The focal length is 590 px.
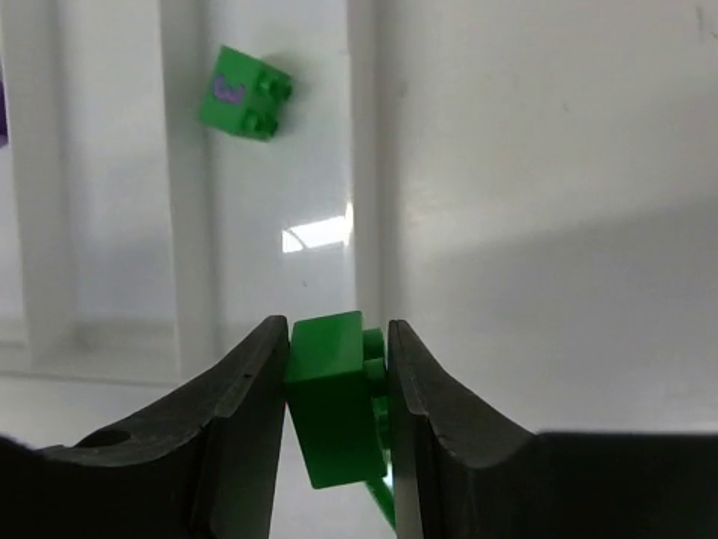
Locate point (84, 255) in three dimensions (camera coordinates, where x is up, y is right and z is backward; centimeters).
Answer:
(0.7, -13.8, -29.7)

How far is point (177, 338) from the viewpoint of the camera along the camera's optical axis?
0.258 metres

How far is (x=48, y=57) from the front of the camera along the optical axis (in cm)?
28.2

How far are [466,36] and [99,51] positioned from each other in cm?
17.3

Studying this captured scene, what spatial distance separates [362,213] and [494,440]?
0.616 feet

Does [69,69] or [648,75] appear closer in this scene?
[648,75]

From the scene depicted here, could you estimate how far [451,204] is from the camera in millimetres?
250

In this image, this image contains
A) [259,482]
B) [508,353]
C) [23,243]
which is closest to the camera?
[259,482]

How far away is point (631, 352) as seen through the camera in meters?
0.239

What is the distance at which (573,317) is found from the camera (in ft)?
0.799

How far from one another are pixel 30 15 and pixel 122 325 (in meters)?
0.153

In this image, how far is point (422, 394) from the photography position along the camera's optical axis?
3.71 inches

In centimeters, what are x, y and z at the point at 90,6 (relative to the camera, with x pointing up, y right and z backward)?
(12.6, -12.8, -27.7)

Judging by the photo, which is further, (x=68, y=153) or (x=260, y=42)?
(x=68, y=153)

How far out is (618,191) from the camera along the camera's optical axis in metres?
0.233

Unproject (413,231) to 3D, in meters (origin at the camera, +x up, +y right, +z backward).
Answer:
(0.016, 0.024, -0.256)

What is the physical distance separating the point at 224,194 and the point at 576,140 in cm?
15.5

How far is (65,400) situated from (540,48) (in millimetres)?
290

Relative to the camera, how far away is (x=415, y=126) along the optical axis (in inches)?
9.82

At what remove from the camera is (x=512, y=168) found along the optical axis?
0.242 metres

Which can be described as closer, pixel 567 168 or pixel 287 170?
pixel 567 168

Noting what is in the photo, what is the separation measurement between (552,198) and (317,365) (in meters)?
0.148

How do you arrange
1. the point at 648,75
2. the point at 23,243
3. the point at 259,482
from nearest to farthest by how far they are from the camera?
the point at 259,482 → the point at 648,75 → the point at 23,243
